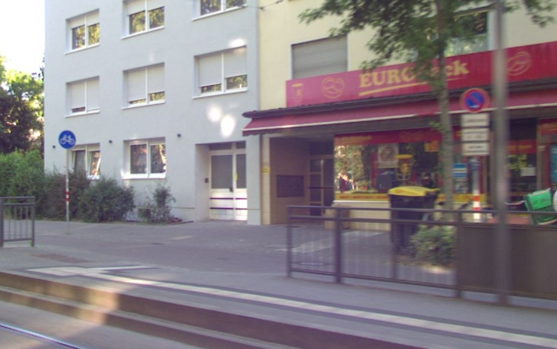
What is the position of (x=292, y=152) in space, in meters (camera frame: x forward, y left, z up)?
(20.31, -0.43, 0.74)

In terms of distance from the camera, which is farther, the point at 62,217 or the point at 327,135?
the point at 62,217

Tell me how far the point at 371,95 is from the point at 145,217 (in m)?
8.99

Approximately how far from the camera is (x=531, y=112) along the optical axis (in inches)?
542

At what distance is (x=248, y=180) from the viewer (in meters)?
19.3

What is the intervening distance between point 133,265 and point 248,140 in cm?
1041

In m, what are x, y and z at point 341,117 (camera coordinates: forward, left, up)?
(16.37, -1.69, 1.54)

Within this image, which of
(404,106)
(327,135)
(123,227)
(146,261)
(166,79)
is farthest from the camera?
(166,79)

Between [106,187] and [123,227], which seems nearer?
[123,227]

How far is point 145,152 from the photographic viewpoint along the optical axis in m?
22.9

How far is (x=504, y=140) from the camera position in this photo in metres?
6.31

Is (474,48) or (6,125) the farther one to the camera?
(6,125)

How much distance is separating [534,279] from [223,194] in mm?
15405

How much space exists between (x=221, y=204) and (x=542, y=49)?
36.9 ft

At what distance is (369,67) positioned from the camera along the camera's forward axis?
17.3 m

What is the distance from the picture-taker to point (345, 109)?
54.4 feet

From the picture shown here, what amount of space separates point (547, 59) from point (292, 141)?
8.52 metres

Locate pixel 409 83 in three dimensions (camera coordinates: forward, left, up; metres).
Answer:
(15.75, -3.36, 2.30)

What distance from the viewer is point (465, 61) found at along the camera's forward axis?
15.0 metres

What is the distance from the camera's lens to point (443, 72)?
1176 centimetres

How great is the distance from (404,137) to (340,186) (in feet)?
14.4

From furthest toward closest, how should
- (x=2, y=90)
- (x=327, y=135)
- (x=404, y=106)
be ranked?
(x=2, y=90) → (x=327, y=135) → (x=404, y=106)

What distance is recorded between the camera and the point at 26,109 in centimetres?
4994
